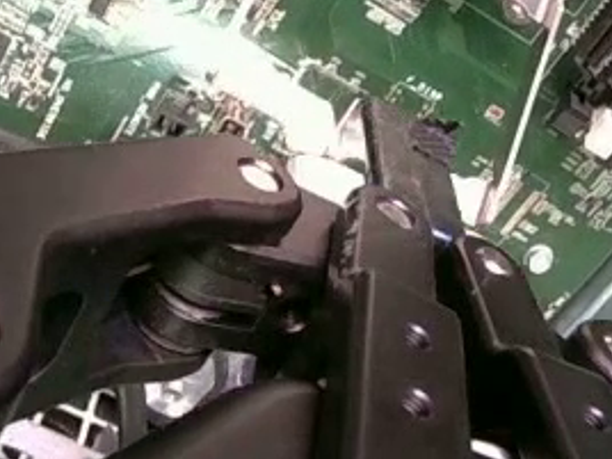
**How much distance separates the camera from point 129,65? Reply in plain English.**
Point 129,65 has a depth from the camera of 211mm.

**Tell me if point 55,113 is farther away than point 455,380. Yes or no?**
yes

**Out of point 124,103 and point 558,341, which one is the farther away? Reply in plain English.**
Looking at point 124,103 and point 558,341, the one further back is point 124,103.

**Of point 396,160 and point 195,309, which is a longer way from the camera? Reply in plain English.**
From the camera's viewpoint, the farther of point 396,160 and point 195,309 is point 396,160.

